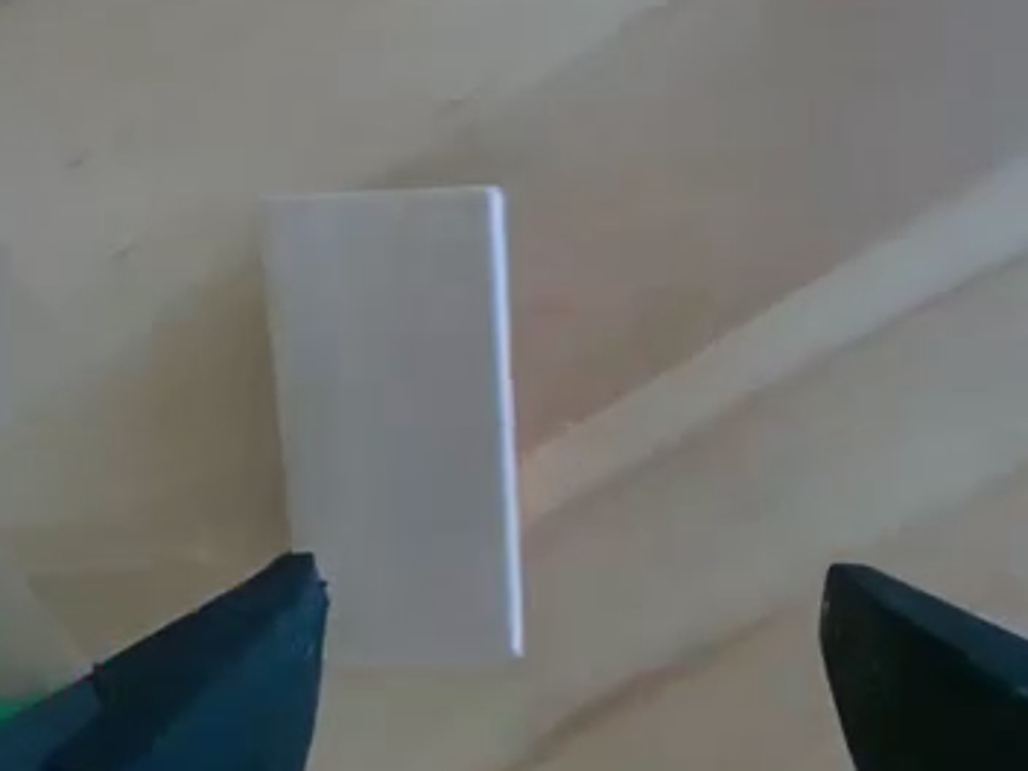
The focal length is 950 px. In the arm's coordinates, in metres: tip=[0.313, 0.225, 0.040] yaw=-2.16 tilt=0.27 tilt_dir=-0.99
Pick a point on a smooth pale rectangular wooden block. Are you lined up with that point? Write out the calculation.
Smooth pale rectangular wooden block: pixel (384, 258)
Spot straight below the gripper: (520, 538)
Offset right in the image ≈ -0.022 m
Offset up in the image ≈ 0.042 m
Image right, in the arm's axes = (cos(yaw), sin(yaw)) = (cos(-2.16), sin(-2.16)) = (-0.556, -0.831)
Image up, in the arm's axes = (-sin(yaw), cos(yaw)) = (0.831, -0.556)
Move = offset right · image right + offset up · image up = -0.022 · (-0.556, -0.831) + 0.042 · (0.831, -0.556) = (0.047, -0.005) m
New position = tip + move = (0.313, 0.225) + (0.047, -0.005) = (0.360, 0.220) m
Length of the move = √(0.047² + (-0.005)²) = 0.047 m
Lined up (within 0.02 m)? 0.047 ≥ 0.02, so no
